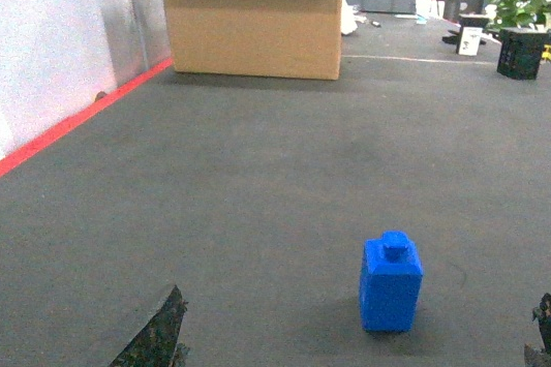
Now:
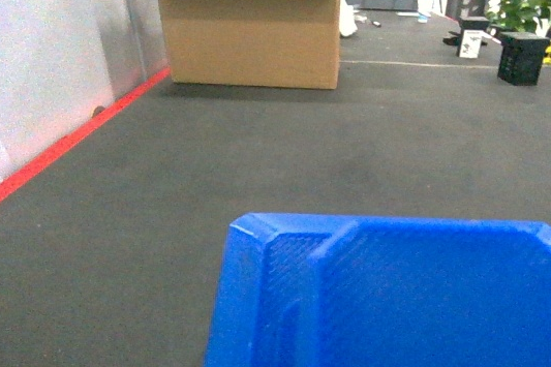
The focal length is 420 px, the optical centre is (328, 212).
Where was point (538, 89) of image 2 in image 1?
[537, 83]
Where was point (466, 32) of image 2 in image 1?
[466, 29]
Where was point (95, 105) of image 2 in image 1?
[98, 91]
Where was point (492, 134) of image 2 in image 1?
[494, 122]
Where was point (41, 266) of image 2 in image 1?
[46, 231]
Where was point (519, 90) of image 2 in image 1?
[518, 83]
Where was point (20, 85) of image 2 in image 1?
[24, 62]
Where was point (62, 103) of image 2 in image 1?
[65, 85]
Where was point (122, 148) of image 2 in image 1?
[125, 129]
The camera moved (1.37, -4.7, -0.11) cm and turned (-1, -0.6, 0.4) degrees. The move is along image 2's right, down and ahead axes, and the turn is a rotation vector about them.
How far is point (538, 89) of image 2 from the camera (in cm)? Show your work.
Same point in image 1: (537, 83)
Lens distortion: small
With the camera's turn undone = (537, 83) rotated by (1, 0.6, -0.4) degrees = (543, 73)
Disparity in y = 73 - 89 = -16 px
Pixels from centre = 73 - 212 = -139 px
Depth = (focal length × move down - pixels from centre × move ahead) / disparity = (420 × (-4.7) - (-139) × (-0.11)) / (-16) = (-1974 - 15.29) / (-16) = -1989.29 / (-16) = 124.3 cm
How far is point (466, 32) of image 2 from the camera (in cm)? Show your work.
Same point in image 1: (466, 29)
Lens distortion: small
With the camera's turn undone = (466, 29) rotated by (1, 0.6, -0.4) degrees = (471, 19)
Disparity in y = 19 - 32 = -13 px
Pixels from centre = 19 - 212 = -193 px
Depth = (focal length × move down - pixels from centre × move ahead) / disparity = (420 × (-4.7) - (-193) × (-0.11)) / (-13) = (-1974 - 21.23) / (-13) = -1995.23 / (-13) = 153.5 cm
